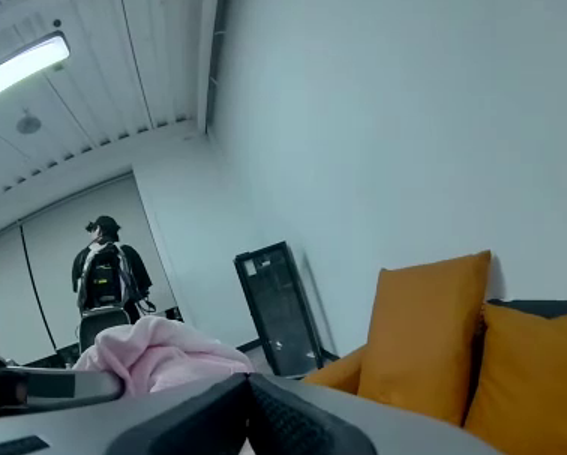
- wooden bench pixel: Wooden bench not visible.
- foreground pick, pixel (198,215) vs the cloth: cloth
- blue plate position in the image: Blue plate not found.
